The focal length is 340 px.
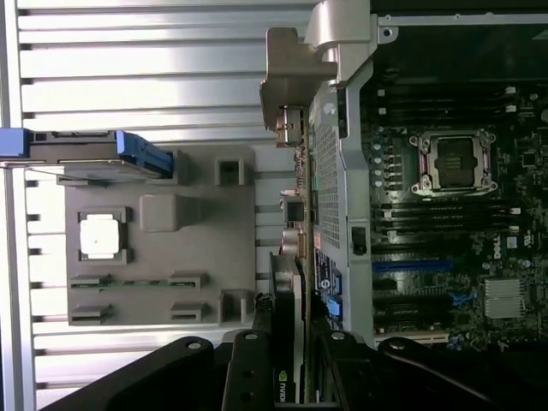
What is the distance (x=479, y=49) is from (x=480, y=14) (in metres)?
0.063

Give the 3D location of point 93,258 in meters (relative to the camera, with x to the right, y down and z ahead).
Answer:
(-0.202, 0.055, 0.377)

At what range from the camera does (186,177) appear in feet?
1.271

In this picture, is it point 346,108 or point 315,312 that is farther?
point 346,108

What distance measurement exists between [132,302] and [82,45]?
31.0cm

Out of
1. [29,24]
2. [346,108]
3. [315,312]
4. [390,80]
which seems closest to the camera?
[315,312]

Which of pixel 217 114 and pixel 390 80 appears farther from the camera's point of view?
pixel 217 114

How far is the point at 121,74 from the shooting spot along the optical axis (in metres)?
0.397

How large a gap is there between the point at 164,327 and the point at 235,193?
0.181m

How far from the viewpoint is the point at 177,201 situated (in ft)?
0.848

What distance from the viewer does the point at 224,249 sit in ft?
1.299

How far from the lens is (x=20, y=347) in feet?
1.307

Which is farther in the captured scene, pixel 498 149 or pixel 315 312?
pixel 498 149

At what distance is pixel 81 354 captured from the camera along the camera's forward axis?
0.401 m

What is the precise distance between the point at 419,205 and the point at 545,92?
201 mm

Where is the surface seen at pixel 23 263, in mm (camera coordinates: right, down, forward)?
(-297, 64, 396)

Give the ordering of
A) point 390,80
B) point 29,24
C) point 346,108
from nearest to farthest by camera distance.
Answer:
point 346,108 → point 390,80 → point 29,24

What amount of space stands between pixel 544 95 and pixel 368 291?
352mm

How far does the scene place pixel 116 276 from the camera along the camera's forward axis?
391 mm

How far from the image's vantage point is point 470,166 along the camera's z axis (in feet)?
1.266

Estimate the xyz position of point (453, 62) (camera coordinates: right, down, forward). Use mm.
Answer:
(175, -142, 324)

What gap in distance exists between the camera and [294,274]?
0.139m

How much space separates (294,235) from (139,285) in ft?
0.915
